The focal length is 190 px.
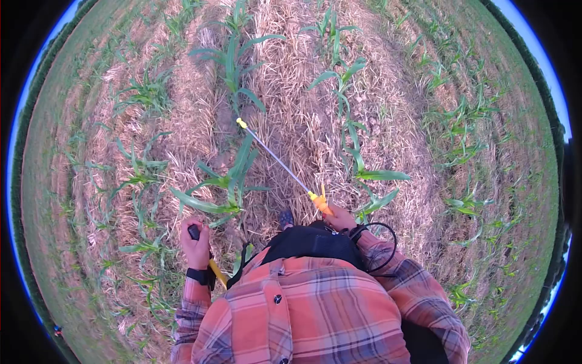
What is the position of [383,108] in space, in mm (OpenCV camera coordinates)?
(699, -601, 1220)

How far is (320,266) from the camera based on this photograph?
0.299m

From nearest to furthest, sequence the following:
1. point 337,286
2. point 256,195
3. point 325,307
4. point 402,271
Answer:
point 325,307 < point 337,286 < point 402,271 < point 256,195

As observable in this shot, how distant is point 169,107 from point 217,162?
2.173ft

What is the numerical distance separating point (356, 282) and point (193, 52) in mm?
1965

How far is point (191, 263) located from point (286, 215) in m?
0.893

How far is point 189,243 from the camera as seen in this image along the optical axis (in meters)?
0.334

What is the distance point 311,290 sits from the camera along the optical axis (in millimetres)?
212

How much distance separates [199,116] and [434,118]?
6.697 feet

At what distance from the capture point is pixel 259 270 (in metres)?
0.310

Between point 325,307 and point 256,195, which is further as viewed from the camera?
point 256,195

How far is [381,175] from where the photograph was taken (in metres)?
0.936

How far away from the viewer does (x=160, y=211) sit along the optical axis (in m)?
1.203

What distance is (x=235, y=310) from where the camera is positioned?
0.194m

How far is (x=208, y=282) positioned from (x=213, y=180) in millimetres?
670

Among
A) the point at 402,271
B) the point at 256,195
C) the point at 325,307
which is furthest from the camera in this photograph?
the point at 256,195

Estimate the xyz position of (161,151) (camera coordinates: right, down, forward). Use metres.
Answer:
(-1.079, -0.285, 1.239)

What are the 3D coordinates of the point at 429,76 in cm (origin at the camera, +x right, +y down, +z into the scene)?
(132.5, -105.8, 119.2)

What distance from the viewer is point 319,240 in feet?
1.186

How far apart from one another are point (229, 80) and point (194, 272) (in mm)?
1056

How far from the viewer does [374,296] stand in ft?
0.634

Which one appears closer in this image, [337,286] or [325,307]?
[325,307]
